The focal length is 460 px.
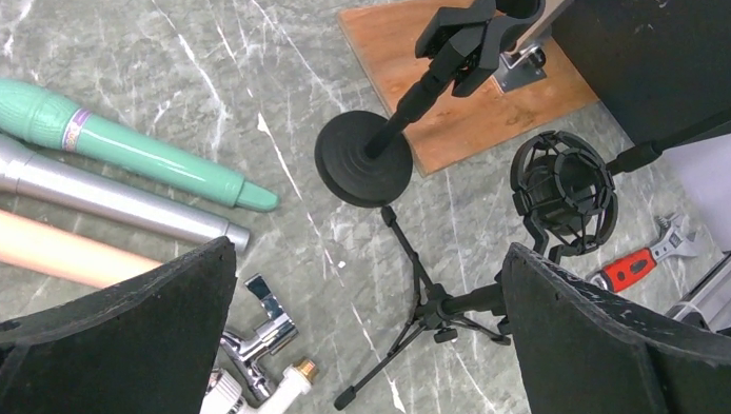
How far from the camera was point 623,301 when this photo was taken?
3.64 inches

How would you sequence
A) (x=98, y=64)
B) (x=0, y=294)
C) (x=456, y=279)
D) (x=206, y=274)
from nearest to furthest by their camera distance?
(x=206, y=274) → (x=0, y=294) → (x=98, y=64) → (x=456, y=279)

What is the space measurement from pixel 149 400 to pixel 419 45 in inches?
10.61

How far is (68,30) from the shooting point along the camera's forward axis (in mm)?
425

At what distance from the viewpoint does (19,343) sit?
6.8 centimetres

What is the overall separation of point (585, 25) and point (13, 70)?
2.115ft

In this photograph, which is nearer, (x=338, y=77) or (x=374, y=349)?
(x=374, y=349)

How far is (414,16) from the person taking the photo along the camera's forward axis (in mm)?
581

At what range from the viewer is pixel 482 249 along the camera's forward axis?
1.711 feet

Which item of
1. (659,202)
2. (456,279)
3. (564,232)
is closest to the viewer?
(564,232)

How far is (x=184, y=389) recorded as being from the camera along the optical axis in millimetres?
116

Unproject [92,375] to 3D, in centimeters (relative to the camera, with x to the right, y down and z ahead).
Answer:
(-4.7, 2.9, 8.1)

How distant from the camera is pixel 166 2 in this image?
0.470 metres

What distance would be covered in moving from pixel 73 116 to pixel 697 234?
0.820 m

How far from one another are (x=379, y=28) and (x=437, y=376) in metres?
0.404

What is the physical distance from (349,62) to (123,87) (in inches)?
9.38

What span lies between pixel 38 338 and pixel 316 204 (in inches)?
15.42

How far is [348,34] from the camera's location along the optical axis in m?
0.538

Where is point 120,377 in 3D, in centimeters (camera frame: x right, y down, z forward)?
(-4.6, 3.2, 8.9)

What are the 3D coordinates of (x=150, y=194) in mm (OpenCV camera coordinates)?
(-176, -11, 381)

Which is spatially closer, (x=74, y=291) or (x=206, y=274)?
(x=206, y=274)

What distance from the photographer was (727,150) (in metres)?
0.677
